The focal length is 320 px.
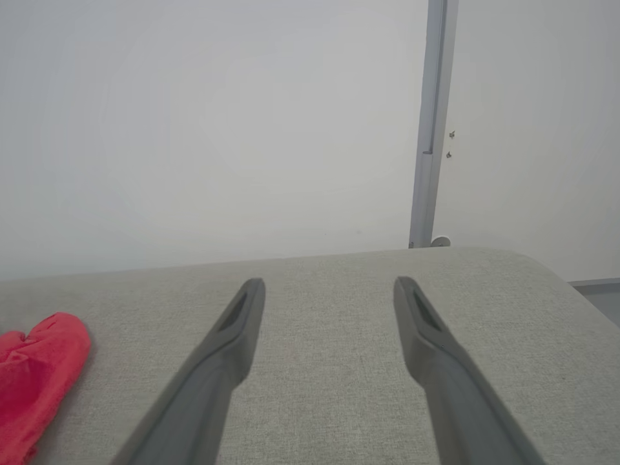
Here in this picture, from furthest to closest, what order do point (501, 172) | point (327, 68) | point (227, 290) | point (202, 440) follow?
1. point (501, 172)
2. point (327, 68)
3. point (227, 290)
4. point (202, 440)

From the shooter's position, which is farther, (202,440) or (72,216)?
(72,216)

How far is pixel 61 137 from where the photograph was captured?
1.703 ft

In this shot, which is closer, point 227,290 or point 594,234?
point 227,290

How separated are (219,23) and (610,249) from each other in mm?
978

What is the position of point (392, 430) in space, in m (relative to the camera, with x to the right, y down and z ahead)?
(0.060, 0.144, 0.228)

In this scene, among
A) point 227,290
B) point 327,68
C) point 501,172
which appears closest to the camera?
point 227,290

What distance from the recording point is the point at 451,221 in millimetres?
690

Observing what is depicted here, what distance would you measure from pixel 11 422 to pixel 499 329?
418mm

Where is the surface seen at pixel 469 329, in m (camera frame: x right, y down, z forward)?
(0.159, 0.097, 0.312)

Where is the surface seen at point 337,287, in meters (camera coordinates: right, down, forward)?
(0.033, 0.067, 0.386)

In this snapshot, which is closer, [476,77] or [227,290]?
[227,290]

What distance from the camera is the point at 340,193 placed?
0.61 metres

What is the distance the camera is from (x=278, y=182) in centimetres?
58.9

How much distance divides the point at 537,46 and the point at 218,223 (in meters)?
0.65

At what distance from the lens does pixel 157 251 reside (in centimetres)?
63.7

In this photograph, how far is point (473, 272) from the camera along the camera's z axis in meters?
0.40

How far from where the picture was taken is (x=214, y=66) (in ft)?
1.60

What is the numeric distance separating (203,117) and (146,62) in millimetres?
108

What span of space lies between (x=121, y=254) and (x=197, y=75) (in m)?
0.37

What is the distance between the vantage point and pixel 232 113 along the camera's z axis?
52.4cm

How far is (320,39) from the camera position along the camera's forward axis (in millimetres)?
480

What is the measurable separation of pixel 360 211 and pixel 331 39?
0.30 meters
